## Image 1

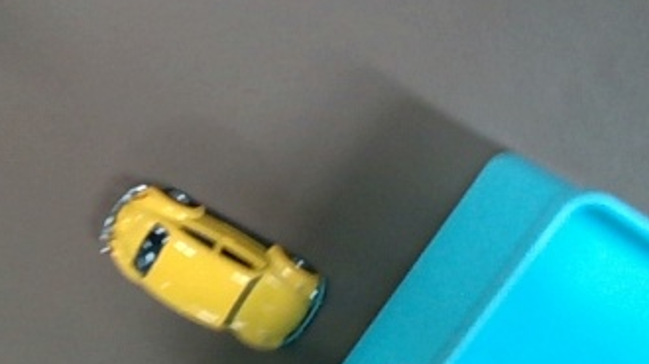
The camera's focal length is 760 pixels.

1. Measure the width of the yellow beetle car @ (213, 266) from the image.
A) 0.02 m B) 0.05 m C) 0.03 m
B
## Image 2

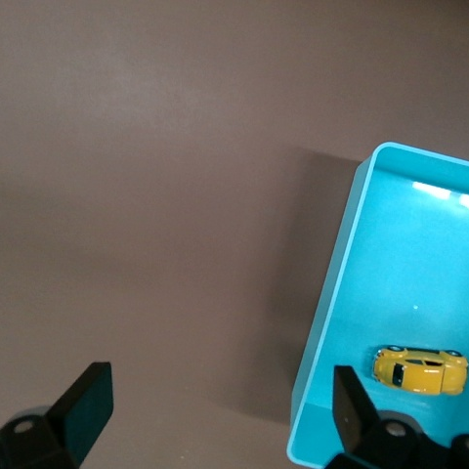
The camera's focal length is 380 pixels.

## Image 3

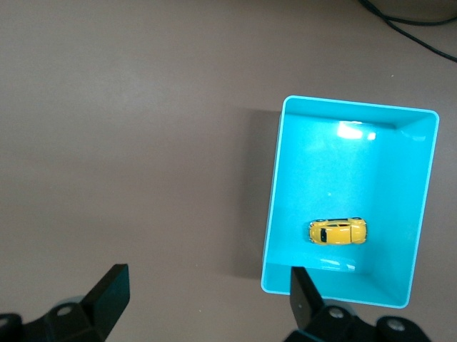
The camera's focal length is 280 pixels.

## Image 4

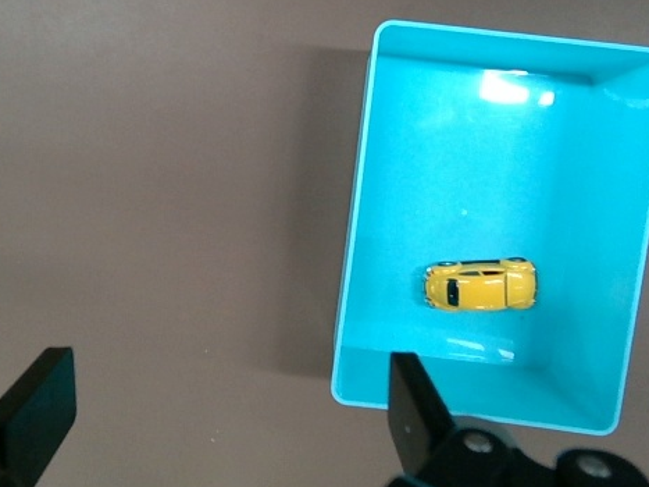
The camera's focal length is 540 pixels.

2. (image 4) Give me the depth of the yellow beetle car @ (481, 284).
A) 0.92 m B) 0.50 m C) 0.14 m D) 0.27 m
B
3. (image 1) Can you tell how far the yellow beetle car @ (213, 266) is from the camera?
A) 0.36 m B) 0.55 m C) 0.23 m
A
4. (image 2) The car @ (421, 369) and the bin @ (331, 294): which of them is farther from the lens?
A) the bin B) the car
B
